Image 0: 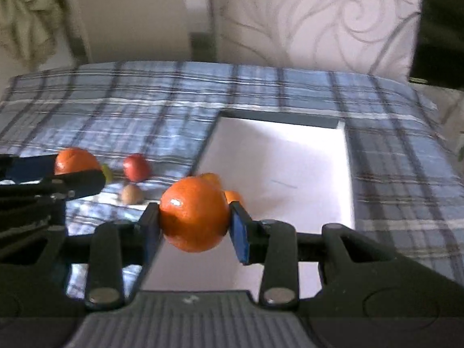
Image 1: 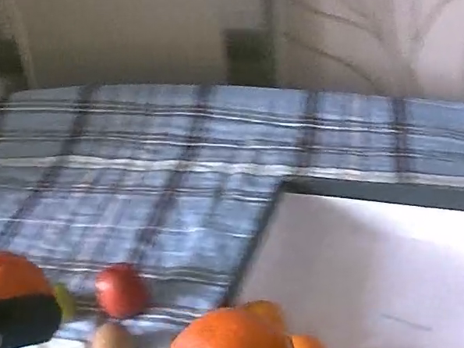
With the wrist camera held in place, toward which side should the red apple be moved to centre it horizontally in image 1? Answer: right
